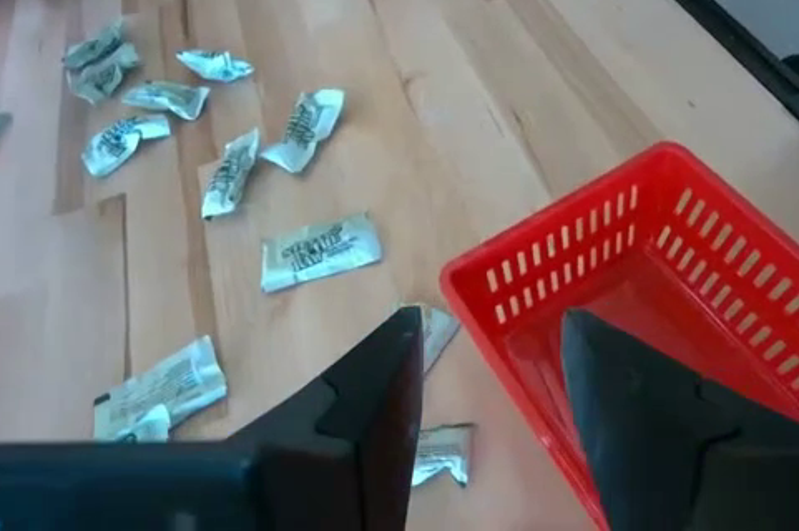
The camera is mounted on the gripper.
end effector to the packet seen at <316, 110> axial: 0.231 meters
the packet seen at <316, 110> left/right of gripper: left
vertical aim offset for the packet seen at <316, 110>, gripper frame: up: 0.017 meters
